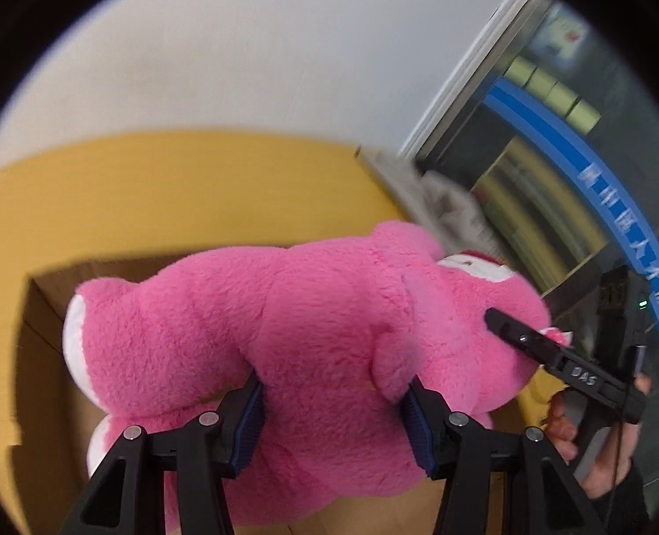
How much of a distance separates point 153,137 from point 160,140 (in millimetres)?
21

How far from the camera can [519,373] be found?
5.60 inches

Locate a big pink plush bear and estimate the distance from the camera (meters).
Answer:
[323, 319], 0.109 meters

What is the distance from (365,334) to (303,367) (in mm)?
29

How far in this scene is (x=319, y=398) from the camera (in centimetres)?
10.1

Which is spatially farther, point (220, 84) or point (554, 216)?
point (554, 216)

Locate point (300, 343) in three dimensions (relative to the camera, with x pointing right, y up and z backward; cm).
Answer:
(-1.2, -3.0, -10.7)

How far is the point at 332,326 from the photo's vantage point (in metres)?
0.109

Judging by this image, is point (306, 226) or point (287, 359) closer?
point (287, 359)

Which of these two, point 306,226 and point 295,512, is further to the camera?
point 306,226

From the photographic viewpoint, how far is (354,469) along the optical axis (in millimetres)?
92

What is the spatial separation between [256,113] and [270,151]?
0.113 meters

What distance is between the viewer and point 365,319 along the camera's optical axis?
0.367 feet

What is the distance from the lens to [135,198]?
303mm

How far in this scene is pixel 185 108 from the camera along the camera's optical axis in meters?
0.425

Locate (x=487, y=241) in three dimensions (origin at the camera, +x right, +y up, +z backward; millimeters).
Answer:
(386, 72, -591)

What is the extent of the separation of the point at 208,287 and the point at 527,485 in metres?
0.141

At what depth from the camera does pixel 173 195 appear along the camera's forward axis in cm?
33.5

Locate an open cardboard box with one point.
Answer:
[45, 386]
